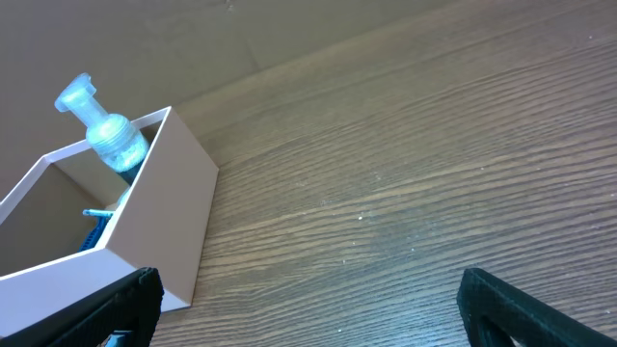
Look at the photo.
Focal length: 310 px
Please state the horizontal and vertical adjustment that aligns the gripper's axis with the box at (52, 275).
7.3 inches to the left / 3.6 inches down
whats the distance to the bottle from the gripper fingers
11.2 inches
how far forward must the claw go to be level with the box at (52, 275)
4.0 inches
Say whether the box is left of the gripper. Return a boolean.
true
